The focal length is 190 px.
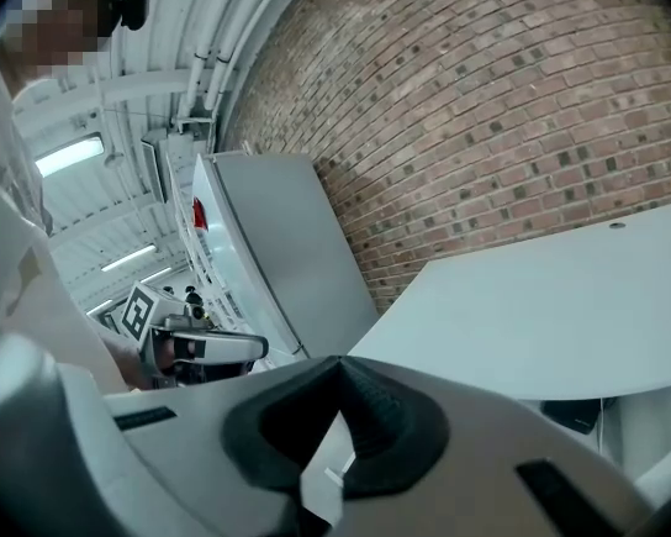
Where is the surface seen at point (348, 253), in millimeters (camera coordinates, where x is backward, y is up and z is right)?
(-993, 79, 70)

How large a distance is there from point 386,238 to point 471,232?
0.396 m

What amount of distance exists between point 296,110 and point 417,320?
4.108 ft

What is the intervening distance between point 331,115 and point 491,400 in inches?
43.81

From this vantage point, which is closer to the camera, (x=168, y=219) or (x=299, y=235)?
(x=299, y=235)

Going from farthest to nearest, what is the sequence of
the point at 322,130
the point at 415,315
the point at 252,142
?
the point at 252,142 > the point at 322,130 > the point at 415,315

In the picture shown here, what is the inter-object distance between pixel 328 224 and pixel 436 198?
51.7cm

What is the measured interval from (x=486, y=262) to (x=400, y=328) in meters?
0.392

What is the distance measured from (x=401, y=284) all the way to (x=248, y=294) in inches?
29.43

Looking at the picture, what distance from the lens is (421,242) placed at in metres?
0.790

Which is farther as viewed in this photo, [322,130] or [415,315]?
[322,130]

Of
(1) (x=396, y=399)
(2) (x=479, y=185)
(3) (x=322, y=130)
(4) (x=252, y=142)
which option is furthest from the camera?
(4) (x=252, y=142)

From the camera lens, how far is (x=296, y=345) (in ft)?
2.320

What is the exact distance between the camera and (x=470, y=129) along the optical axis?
0.466 m

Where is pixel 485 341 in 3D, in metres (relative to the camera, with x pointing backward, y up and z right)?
(-0.274, -0.136, 0.274)

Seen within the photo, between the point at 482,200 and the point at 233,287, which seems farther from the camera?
the point at 233,287

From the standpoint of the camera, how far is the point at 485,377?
21.5cm

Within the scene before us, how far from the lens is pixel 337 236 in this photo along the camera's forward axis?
3.151 ft

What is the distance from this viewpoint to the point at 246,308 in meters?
0.853

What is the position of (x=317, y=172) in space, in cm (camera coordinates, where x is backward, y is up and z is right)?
(-101.0, 56.2, -10.6)

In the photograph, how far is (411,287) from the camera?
648 mm

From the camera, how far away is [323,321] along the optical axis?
2.674ft

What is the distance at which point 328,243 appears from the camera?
2.995ft
